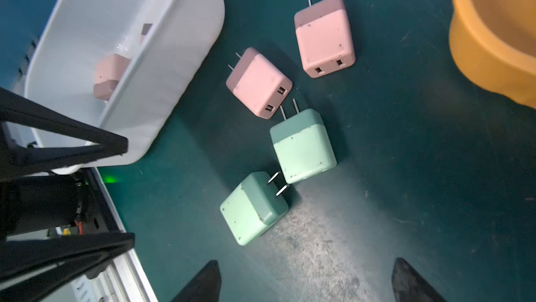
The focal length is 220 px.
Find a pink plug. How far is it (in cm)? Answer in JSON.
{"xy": [109, 70], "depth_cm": 26.0}
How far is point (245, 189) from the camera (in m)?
0.18
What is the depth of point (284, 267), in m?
0.19
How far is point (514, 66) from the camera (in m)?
0.10
